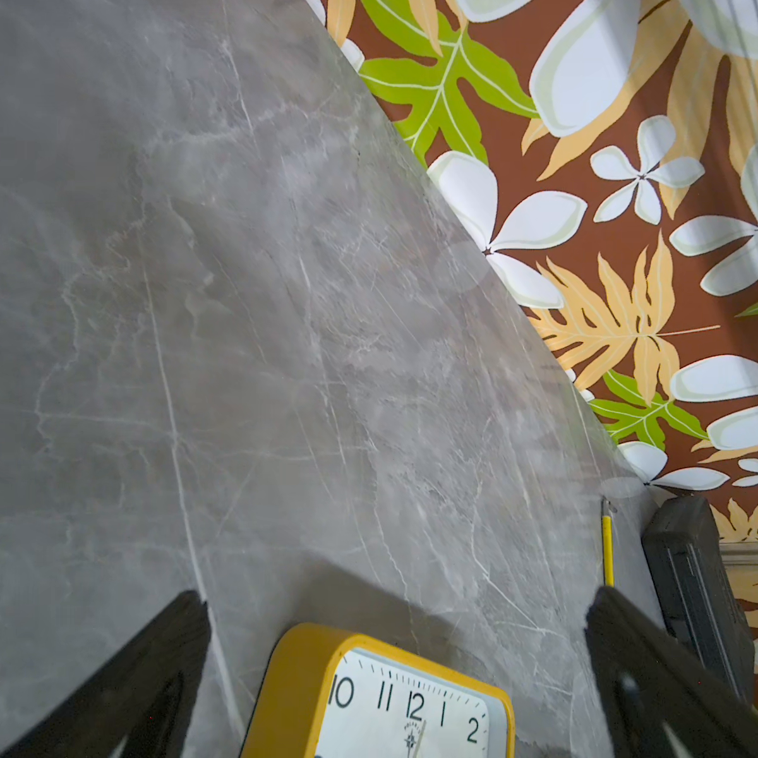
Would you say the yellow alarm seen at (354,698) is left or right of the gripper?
left

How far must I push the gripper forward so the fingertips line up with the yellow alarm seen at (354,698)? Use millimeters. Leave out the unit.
47

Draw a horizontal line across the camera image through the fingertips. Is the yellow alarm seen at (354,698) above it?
no

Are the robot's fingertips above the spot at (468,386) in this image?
no

